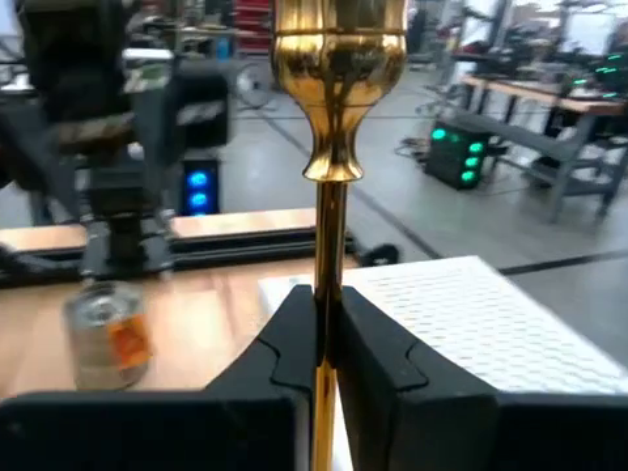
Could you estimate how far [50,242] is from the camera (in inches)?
25.88

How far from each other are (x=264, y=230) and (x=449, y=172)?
3.034m

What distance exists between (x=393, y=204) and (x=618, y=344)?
5.095ft

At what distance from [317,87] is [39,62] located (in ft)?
0.739

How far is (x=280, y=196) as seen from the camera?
3033 mm

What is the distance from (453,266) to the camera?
419mm

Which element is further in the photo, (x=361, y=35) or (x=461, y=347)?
(x=461, y=347)

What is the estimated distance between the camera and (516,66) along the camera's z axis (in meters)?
3.575

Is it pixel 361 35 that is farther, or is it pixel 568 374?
pixel 568 374

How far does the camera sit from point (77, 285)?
577mm

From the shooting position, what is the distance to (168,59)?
10.73 inches

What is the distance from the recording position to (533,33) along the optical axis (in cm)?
376.6

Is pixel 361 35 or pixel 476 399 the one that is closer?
pixel 476 399

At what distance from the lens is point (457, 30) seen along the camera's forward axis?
13.223ft

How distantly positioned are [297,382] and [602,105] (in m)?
3.366

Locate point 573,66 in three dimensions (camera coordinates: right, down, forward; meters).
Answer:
(1.884, -1.233, 3.179)

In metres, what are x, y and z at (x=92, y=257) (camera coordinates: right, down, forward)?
(-0.323, 0.031, 0.597)
